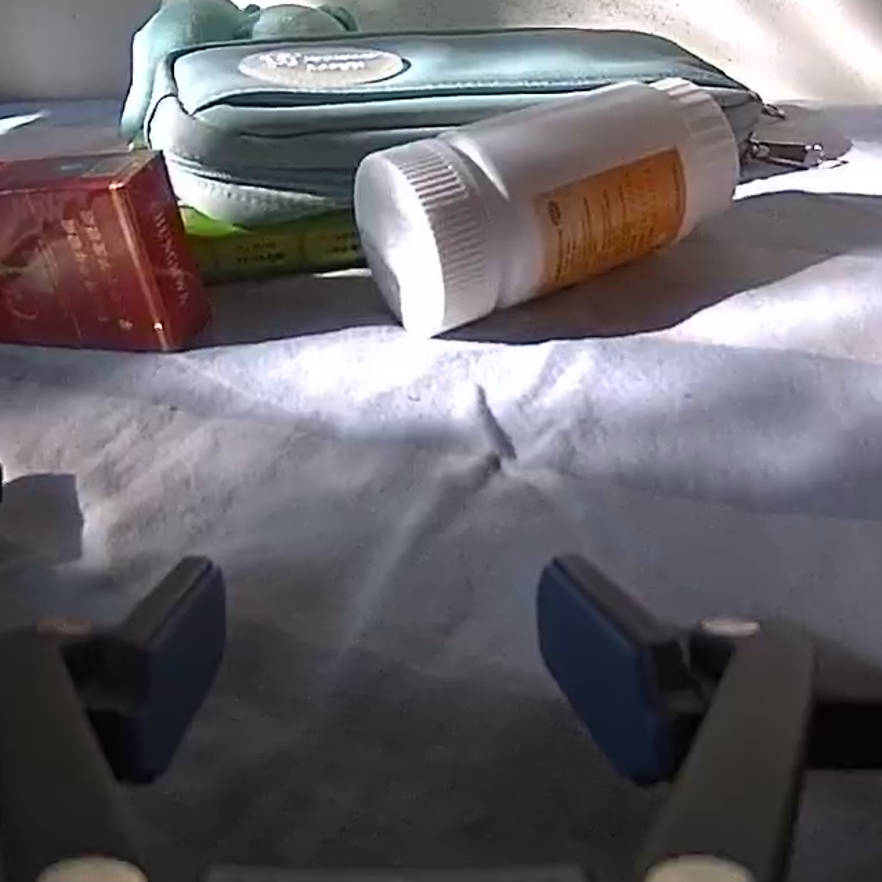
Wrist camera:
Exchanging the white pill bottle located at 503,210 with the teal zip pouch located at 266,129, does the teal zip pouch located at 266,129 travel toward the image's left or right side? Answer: Right.
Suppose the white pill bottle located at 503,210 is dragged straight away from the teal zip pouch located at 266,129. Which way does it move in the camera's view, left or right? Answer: Right.
